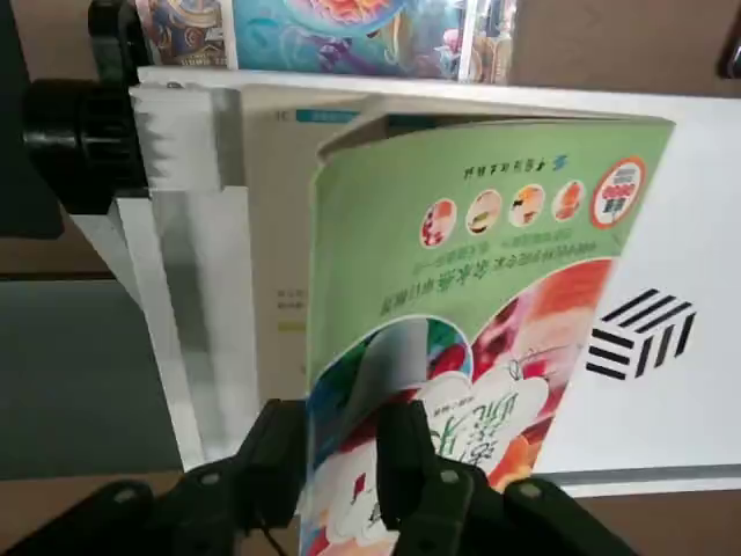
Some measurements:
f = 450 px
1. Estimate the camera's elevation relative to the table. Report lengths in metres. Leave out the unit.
0.298
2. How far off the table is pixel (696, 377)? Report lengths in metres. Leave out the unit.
0.112
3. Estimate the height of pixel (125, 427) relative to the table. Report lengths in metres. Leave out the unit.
0.000
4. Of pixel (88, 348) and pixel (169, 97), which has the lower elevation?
pixel (88, 348)
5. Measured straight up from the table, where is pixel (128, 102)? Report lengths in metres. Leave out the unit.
0.124
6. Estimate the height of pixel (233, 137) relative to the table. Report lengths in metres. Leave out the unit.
0.124
